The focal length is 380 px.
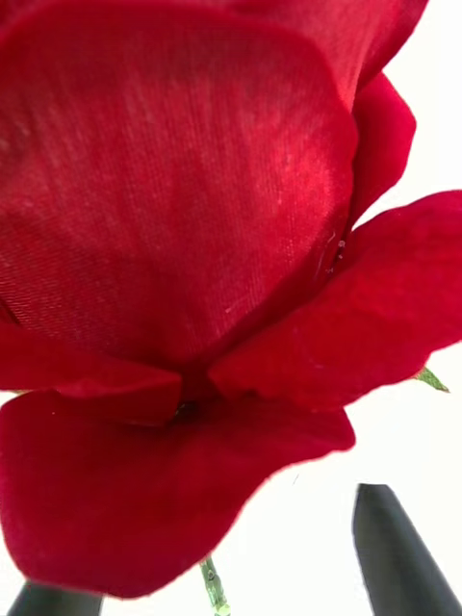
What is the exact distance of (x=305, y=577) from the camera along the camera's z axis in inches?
4.76
